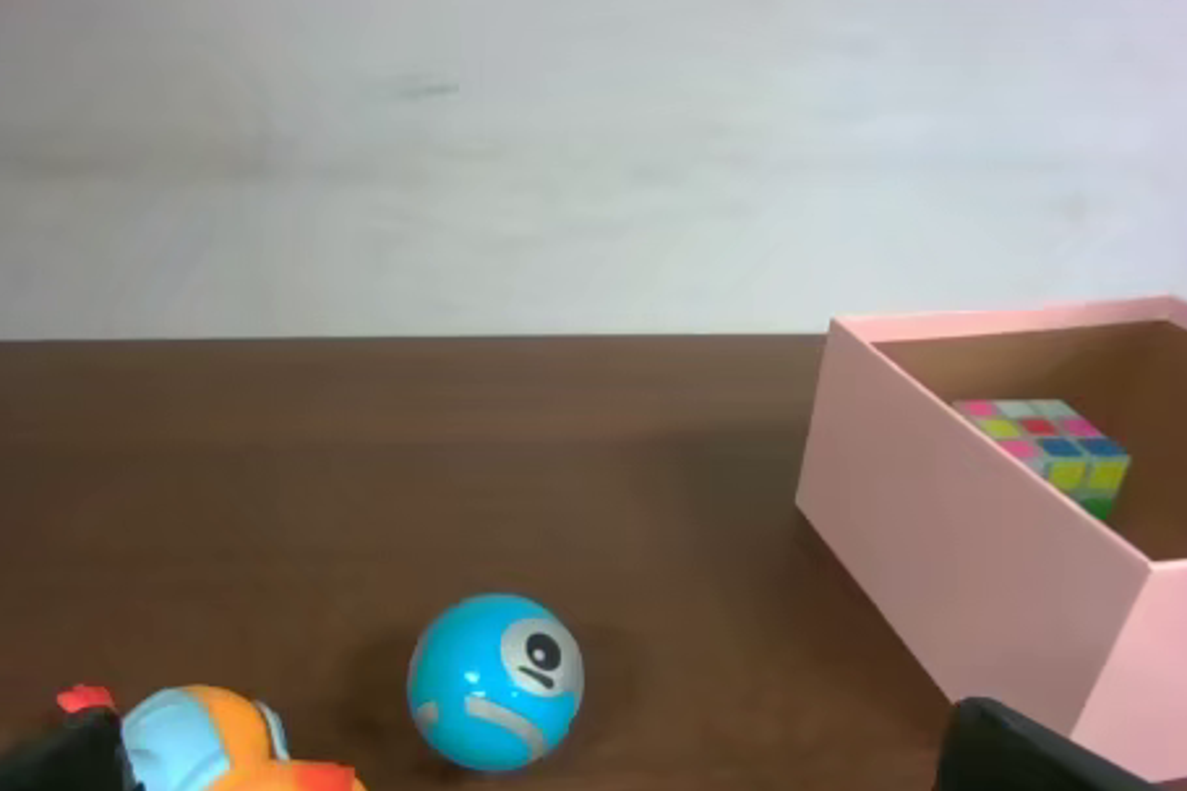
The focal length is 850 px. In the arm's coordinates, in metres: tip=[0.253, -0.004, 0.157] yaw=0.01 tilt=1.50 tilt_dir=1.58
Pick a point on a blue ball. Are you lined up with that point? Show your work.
Blue ball: pixel (499, 664)
Spot straight below the gripper: below the image
Gap right in the image ≈ -0.012 m
Gap up in the image ≈ 0.127 m
Image right, in the arm's axes = (cos(yaw), sin(yaw)) = (cos(0.01), sin(0.01)) = (1.000, 0.010)
Image up, in the arm's axes = (-sin(yaw), cos(yaw)) = (-0.010, 1.000)
Move = gap right × image right + gap up × image up = -0.012 × (1.000, 0.010) + 0.127 × (-0.010, 1.000) = (-0.013, 0.127) m
Target = tip + move = (0.253, -0.004) + (-0.013, 0.127) = (0.240, 0.123) m
Distance to move = √((-0.013)² + 0.127²) = 0.128 m
Lined up (within 0.02 m)? 0.128 ≥ 0.02, so no
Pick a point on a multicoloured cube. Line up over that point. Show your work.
Multicoloured cube: pixel (1044, 434)
Spot straight below the gripper: below the image
Gap right in the image ≈ 0.228 m
Gap up in the image ≈ 0.270 m
Image right, in the arm's axes = (cos(yaw), sin(yaw)) = (cos(0.01), sin(0.01)) = (1.000, 0.010)
Image up, in the arm's axes = (-sin(yaw), cos(yaw)) = (-0.010, 1.000)
Move = gap right × image right + gap up × image up = 0.228 × (1.000, 0.010) + 0.270 × (-0.010, 1.000) = (0.225, 0.272) m
Target = tip + move = (0.253, -0.004) + (0.225, 0.272) = (0.478, 0.268) m
Distance to move = √(0.225² + 0.272²) = 0.353 m
Already lined up (within 0.02 m)? 0.353 ≥ 0.02, so no
